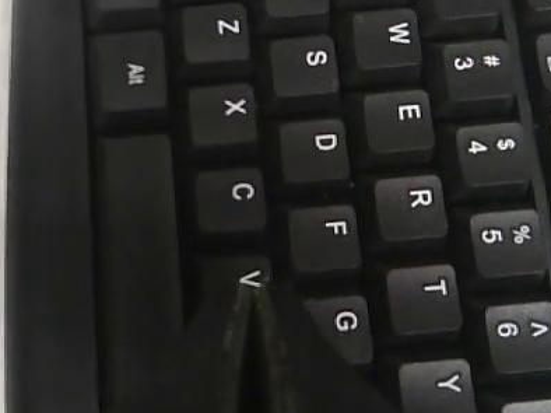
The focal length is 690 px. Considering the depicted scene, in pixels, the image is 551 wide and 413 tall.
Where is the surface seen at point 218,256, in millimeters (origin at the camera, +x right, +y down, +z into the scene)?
(-12, 11, 144)

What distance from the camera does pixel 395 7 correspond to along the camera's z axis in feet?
0.513

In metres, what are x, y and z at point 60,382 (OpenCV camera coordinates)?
(-0.044, 0.036, 0.142)

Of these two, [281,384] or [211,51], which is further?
[211,51]

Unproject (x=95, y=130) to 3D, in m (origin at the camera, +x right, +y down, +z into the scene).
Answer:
(-0.040, -0.017, 0.150)

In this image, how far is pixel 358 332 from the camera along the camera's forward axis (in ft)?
0.467

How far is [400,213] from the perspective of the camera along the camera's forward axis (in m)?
0.147

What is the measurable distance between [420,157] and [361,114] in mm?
16

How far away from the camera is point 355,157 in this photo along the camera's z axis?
15.0 cm

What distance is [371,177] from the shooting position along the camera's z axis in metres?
0.149

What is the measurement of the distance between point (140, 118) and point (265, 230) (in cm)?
3.7

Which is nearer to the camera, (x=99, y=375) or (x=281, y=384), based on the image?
(x=281, y=384)

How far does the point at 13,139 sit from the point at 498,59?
0.358 feet

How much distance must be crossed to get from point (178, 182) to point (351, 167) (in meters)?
0.038

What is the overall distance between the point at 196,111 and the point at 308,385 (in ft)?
0.265

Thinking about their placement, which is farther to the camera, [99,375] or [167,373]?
[99,375]

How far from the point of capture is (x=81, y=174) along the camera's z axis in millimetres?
148

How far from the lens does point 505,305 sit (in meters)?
0.144

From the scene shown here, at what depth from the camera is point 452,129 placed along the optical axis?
15.0 cm

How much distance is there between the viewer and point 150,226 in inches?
5.68

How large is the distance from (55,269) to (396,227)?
0.238 feet
